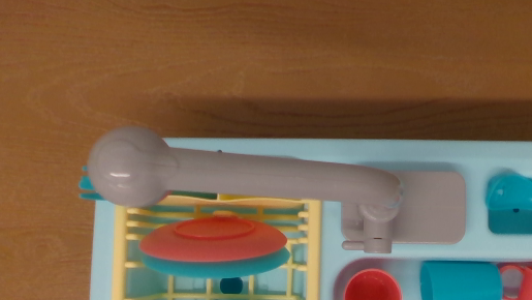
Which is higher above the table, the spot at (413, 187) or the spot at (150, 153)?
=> the spot at (150, 153)
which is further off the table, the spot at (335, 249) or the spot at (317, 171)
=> the spot at (317, 171)
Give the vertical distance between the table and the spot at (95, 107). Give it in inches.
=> roughly 0.0 in
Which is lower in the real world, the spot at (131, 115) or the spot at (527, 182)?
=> the spot at (131, 115)
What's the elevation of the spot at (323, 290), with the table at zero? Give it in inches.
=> roughly 4.0 in
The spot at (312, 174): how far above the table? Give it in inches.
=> roughly 10.5 in
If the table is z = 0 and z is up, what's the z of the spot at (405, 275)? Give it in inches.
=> roughly 1.6 in
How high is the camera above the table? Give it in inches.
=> roughly 21.1 in
